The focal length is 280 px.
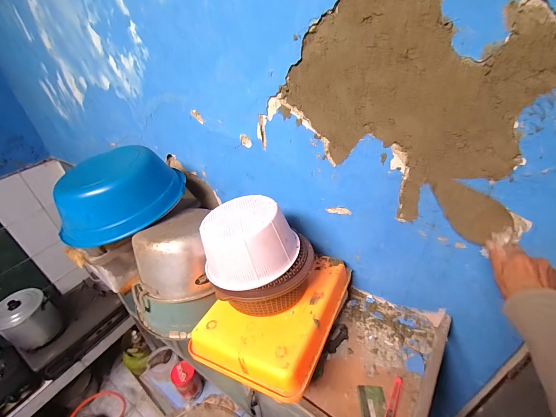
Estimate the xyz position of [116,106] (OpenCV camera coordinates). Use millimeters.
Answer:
(-576, -364, 1003)

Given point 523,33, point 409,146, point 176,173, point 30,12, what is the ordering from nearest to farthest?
point 523,33 < point 409,146 < point 176,173 < point 30,12

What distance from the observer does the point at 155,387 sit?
4.370ft

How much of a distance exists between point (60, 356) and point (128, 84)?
1.74m

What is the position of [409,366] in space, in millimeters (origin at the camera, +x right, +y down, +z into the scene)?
(293, 353, 628)

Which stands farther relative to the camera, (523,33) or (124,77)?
(124,77)

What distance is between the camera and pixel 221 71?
64.8 cm

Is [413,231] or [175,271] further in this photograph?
[175,271]

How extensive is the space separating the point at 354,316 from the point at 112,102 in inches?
41.50

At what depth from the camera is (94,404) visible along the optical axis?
209.0 centimetres

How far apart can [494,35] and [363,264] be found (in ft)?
1.66

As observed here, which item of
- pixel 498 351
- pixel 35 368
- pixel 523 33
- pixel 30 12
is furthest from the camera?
pixel 35 368

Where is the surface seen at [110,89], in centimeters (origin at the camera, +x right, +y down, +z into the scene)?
(-55.9, -39.7, 93.8)

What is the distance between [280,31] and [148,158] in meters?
0.47

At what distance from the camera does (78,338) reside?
1767mm

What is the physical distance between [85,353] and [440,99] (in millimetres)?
2267

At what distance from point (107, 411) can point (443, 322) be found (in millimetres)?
2536

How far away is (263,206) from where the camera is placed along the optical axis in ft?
1.89

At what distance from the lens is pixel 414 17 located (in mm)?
398

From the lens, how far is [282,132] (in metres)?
0.64

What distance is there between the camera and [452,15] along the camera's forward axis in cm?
37.3

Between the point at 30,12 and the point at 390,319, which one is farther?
the point at 30,12

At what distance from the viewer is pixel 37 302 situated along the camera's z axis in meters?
1.55
